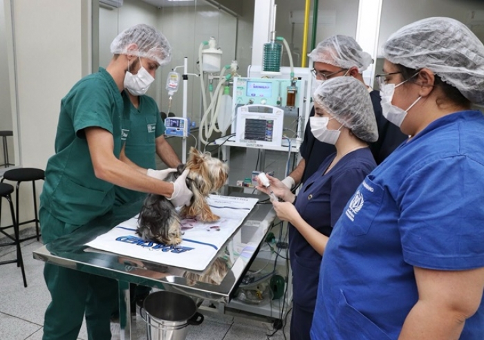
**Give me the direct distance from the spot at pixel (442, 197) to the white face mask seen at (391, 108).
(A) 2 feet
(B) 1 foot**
(B)

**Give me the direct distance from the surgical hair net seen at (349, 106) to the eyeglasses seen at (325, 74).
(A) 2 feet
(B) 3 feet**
(A)

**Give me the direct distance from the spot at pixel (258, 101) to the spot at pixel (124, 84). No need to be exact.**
3 feet

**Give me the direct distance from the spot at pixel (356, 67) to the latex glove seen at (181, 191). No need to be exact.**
3 feet

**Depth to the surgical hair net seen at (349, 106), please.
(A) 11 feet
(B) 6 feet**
(B)

